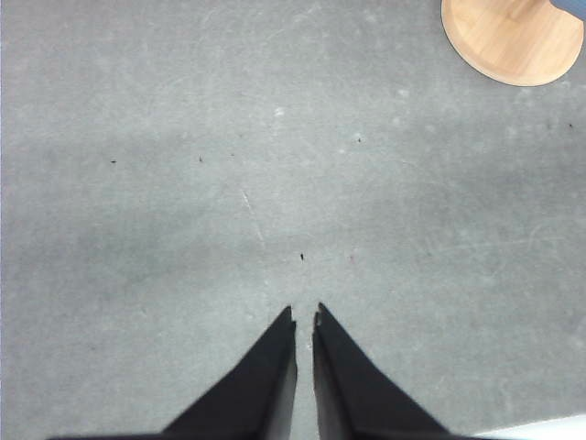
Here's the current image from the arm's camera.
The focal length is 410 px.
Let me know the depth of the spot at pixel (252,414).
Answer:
around 7.4cm
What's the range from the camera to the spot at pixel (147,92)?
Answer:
around 38.4cm
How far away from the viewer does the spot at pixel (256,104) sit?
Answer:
around 39.3cm
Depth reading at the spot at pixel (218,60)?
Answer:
around 40.1cm
